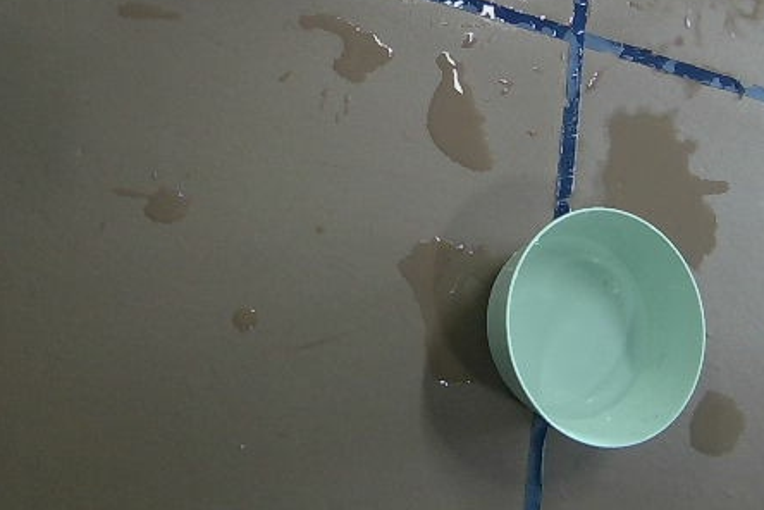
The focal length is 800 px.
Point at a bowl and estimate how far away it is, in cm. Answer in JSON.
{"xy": [596, 312], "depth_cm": 45.2}
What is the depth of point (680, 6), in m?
0.526
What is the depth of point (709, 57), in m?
0.526
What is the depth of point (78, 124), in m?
0.377
